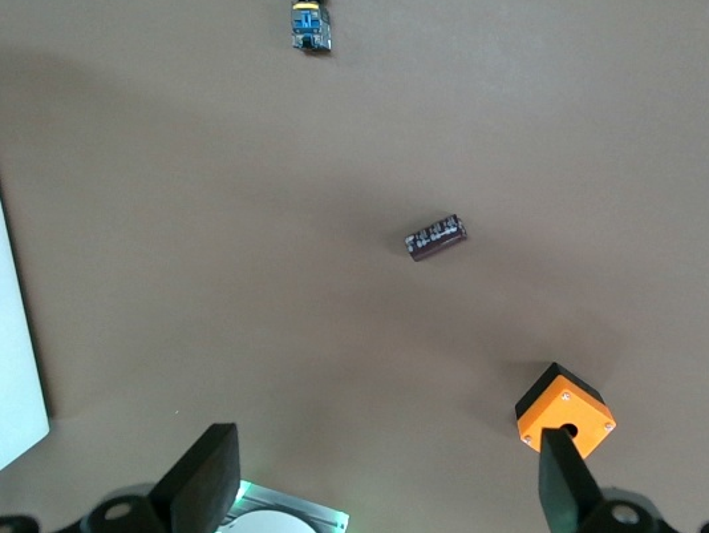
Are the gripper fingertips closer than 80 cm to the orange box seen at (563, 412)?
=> yes
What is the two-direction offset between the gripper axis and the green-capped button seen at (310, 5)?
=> 9.7 cm to the left, 25.3 cm up
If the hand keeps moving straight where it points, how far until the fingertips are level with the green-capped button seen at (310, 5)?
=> around 34.8 cm
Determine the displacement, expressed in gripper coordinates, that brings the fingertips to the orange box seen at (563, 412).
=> 15.8 cm to the right, 15.2 cm down, 36.3 cm forward
